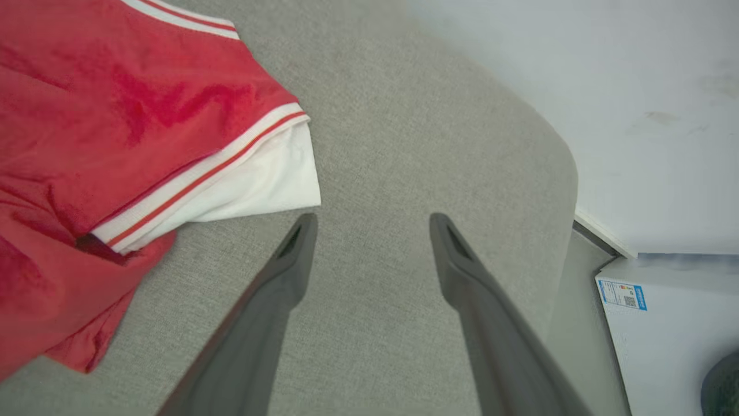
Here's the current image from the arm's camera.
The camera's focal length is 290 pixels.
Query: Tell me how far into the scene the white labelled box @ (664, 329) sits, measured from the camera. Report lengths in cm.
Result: 62.8 cm from the camera.
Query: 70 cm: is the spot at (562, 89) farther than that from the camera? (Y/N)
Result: N
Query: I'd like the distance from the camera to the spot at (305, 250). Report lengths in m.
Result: I'd estimate 0.091 m.
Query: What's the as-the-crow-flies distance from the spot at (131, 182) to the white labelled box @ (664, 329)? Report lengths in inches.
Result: Roughly 40.0 in.
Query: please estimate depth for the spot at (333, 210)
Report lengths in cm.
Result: 23.1 cm from the camera.
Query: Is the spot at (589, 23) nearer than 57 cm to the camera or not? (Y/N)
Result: Y
